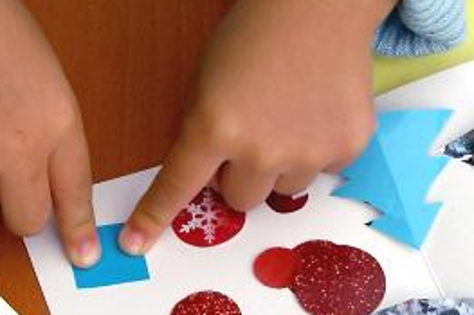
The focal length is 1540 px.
the surface at (199, 285) observed depth - 57 centimeters
the blue glitter tree shape located at (399, 173) z-depth - 60 centimeters
depth to the surface at (161, 132) - 61 centimeters
the surface at (197, 263) observed depth - 58 centimeters
the surface at (199, 285) to the surface at (161, 132) straight line - 7 centimeters
